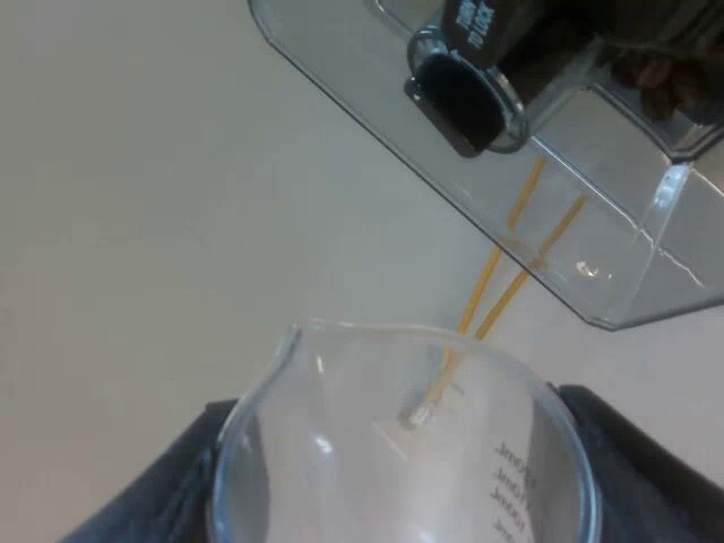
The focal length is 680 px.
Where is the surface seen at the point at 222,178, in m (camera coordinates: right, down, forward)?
(-0.191, -0.142, 0.883)

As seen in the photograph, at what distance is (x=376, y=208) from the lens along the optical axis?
88.7 cm

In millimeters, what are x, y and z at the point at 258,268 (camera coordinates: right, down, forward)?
(-143, -26, 874)

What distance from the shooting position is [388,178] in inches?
35.14

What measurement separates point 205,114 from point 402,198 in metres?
0.275

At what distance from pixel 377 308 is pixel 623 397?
1.081 ft

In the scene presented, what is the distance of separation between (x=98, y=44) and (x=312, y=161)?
1.004ft

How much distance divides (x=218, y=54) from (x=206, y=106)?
0.068m

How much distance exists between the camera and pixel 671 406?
873 mm

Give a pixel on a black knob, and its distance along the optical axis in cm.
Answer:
(464,96), 14.0 cm

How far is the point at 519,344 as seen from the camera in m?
0.871

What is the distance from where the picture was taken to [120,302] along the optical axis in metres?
0.864

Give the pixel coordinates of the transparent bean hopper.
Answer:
[588,192]

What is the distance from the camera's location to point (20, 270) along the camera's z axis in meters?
0.857

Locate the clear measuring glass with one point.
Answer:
[396, 453]

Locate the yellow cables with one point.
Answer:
(505, 299)

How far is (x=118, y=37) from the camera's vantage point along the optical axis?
880 millimetres

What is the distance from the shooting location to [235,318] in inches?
34.08
